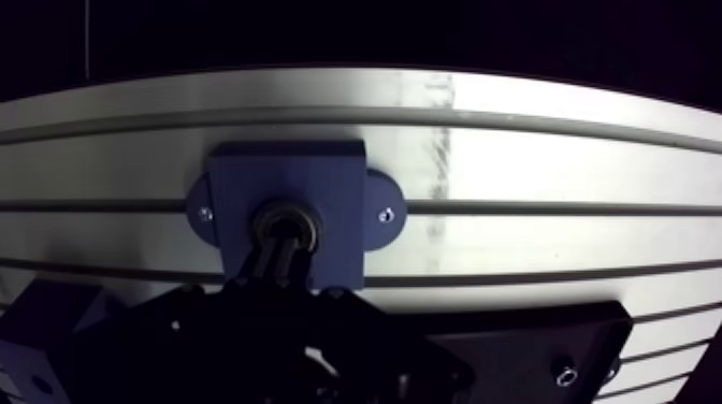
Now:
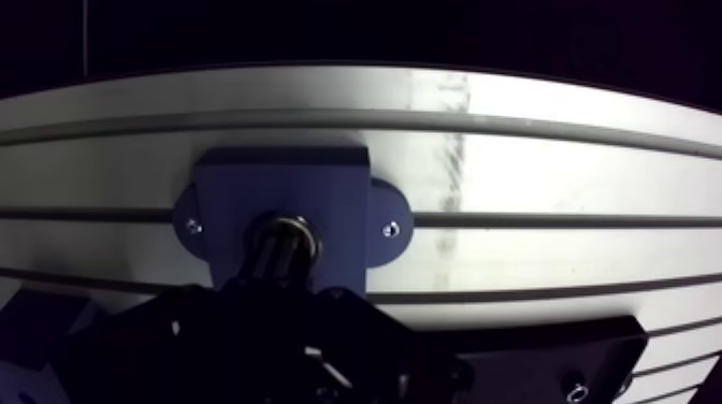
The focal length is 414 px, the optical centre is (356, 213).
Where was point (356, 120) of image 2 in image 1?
[352, 117]
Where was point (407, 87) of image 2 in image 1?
[397, 86]
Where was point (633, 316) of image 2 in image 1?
[618, 301]
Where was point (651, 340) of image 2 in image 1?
[637, 325]
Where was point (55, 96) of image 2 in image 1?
[73, 95]
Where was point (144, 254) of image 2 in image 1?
[156, 242]
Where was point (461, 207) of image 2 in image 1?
[448, 195]
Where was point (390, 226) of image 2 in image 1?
[385, 212]
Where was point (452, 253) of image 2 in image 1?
[442, 238]
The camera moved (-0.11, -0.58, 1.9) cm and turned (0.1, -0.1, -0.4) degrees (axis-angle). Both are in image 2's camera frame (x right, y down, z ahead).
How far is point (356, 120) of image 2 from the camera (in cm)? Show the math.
Same point in image 1: (352, 117)
Lens distortion: small
Without the rotation = (352, 117) rotated by (-0.1, 0.1, 0.4) degrees = (353, 118)
Parallax in x = 353 - 356 = -3 px, too small to triangulate
Depth by eye ~ 18.4 cm
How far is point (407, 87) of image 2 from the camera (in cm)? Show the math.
Same point in image 1: (397, 86)
Lens distortion: small
Without the rotation = (397, 86) rotated by (-0.1, 0.1, 0.4) degrees = (399, 87)
Parallax in x = 399 - 407 = -8 px, too small to triangulate
Depth by eye ~ 17.3 cm
